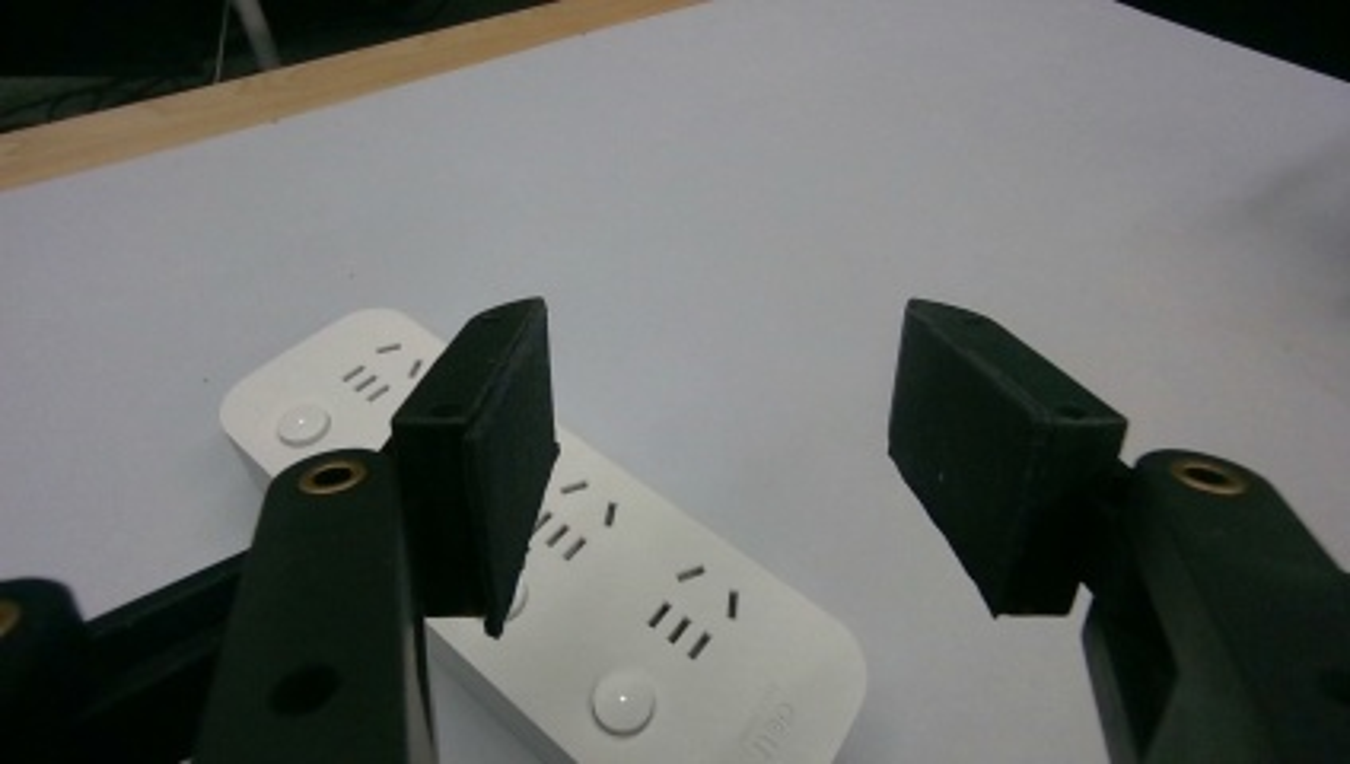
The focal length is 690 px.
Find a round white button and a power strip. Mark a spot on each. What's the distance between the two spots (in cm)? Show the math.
Round white button: pixel (625, 692), depth ≈ 16.2 cm
Power strip: pixel (663, 660), depth ≈ 17.0 cm
Difference in the image plane ≈ 1.0 cm
Depth difference = 17.0 - 16.2 = 0.8 cm
Distance = sqrt(difference in the image plane^2 + depth difference^2) = sqrt(1.0^2 + 0.8^2) = 1.3 cm
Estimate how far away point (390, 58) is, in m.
0.45
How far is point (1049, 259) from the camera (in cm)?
34.0
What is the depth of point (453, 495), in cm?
7.8
